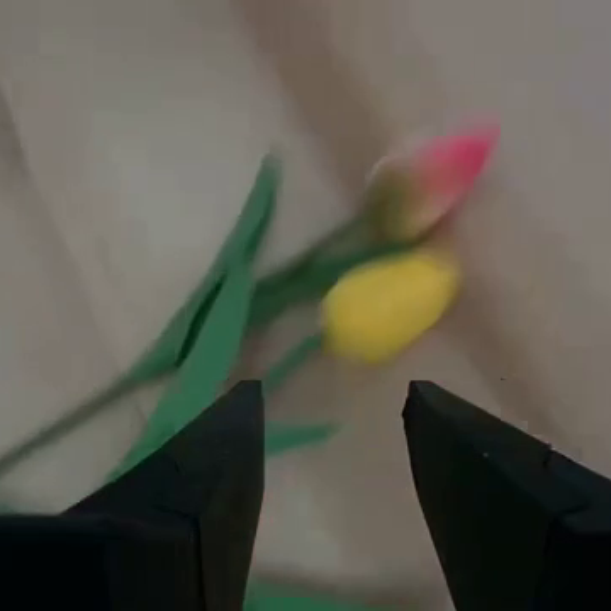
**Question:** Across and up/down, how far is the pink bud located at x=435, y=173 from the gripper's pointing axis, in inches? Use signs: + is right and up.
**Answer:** [1.6, 1.2]

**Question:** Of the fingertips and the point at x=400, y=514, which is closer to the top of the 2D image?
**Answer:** the fingertips

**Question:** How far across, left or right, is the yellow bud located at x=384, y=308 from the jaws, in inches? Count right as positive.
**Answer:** 0.8

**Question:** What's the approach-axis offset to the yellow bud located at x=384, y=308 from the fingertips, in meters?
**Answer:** 0.078

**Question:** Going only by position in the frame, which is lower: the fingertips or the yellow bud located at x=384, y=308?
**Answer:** the fingertips

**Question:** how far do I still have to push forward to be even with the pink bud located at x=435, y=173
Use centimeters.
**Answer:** 10.3

